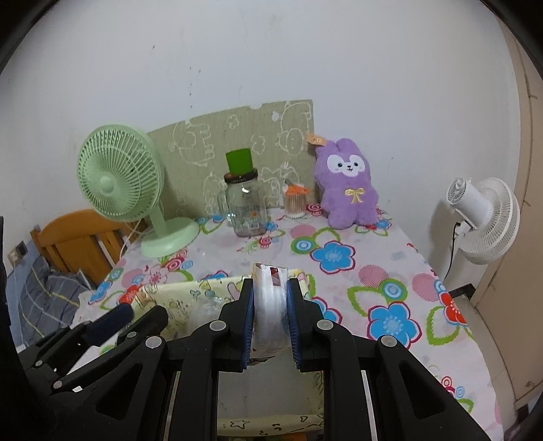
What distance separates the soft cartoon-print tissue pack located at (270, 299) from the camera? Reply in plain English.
The distance between the lens and the soft cartoon-print tissue pack located at (270, 299) is 10.9 cm.

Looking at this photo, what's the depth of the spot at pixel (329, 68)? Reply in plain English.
The distance between the lens and the spot at pixel (329, 68) is 37.9 cm.

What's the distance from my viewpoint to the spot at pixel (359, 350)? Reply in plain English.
Measured from the camera, the spot at pixel (359, 350) is 6.5 cm away.

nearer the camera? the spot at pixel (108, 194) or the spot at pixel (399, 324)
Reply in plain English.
Of the spot at pixel (108, 194) and the spot at pixel (399, 324), the camera is closer to the spot at pixel (399, 324).

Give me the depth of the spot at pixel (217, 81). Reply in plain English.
In this image, the depth of the spot at pixel (217, 81) is roughly 40.1 cm.

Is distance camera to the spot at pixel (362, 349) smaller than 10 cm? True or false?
True.

